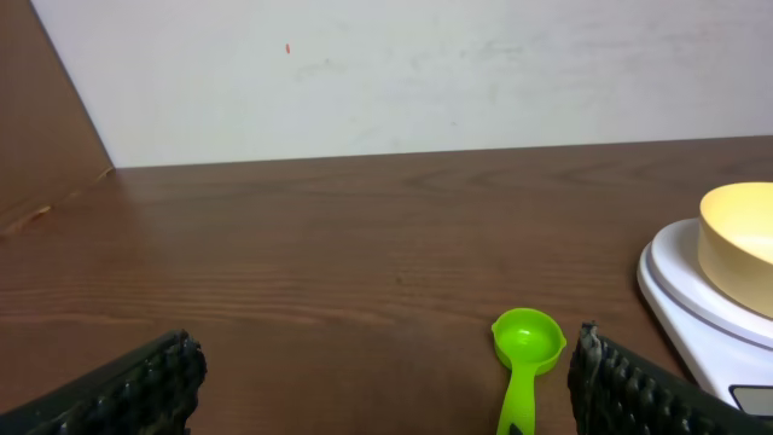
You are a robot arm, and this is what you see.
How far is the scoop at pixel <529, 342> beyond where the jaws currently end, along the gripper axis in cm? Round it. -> 14
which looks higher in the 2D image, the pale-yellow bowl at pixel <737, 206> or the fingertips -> the pale-yellow bowl at pixel <737, 206>
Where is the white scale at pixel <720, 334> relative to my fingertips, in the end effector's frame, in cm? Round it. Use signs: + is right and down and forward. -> [22, 11, 13]
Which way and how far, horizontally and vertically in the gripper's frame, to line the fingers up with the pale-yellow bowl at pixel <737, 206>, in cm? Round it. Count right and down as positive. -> [26, 5]
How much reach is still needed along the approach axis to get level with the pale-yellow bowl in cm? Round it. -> 20
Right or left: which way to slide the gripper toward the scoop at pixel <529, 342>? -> right
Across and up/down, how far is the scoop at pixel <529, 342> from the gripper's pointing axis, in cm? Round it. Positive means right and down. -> [10, 13]
